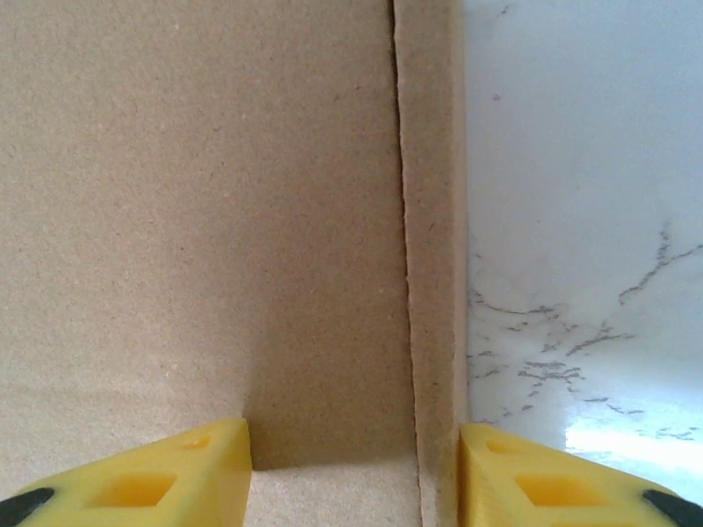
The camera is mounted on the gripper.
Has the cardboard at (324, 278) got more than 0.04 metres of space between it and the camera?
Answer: yes
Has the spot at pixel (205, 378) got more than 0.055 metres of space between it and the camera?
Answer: yes
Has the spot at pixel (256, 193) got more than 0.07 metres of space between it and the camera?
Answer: yes
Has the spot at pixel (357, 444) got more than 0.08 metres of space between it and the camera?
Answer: yes
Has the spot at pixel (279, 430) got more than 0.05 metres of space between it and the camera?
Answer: yes
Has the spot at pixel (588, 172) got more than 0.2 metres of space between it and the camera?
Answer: no
